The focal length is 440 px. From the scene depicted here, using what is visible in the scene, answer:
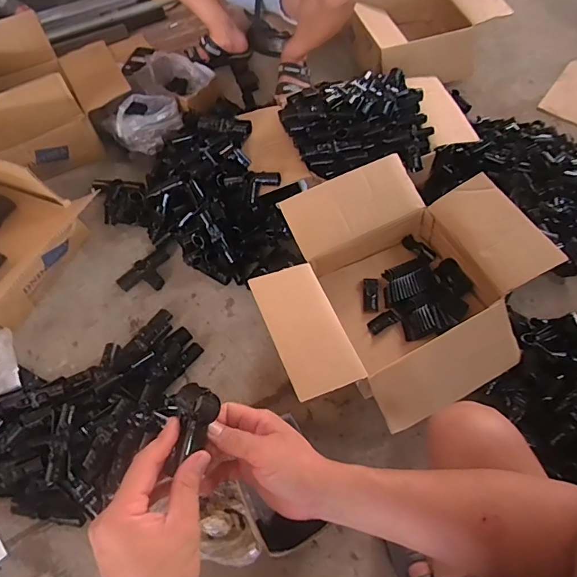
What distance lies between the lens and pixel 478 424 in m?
0.49

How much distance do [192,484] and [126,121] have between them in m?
1.03

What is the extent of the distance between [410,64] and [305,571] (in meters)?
1.39

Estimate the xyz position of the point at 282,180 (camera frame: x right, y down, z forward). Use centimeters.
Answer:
(-1.4, -25.5, 103.3)

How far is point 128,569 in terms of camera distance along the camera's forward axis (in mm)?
326

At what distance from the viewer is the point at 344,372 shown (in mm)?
776

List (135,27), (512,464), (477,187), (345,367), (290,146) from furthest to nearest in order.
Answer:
(135,27), (290,146), (477,187), (345,367), (512,464)

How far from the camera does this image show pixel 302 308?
828mm

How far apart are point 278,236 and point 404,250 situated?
0.987 feet

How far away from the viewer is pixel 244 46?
143.7 centimetres

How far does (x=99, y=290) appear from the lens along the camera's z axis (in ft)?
3.41

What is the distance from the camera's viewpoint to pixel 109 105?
121.4cm

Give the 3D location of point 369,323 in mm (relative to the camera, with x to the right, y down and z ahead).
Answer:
(175, 75, 937)

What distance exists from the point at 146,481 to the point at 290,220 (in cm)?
64.2

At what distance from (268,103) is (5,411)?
1042 millimetres

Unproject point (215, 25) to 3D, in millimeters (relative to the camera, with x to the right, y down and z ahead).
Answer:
(-233, -836, 1392)

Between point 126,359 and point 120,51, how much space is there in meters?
1.13

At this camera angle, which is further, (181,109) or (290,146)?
(181,109)

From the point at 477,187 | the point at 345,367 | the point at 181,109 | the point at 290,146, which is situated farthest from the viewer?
the point at 181,109

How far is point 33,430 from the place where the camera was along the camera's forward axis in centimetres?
85.1

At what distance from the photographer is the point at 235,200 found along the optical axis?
3.293ft

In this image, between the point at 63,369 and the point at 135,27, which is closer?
the point at 63,369

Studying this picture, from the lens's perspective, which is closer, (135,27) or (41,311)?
(41,311)
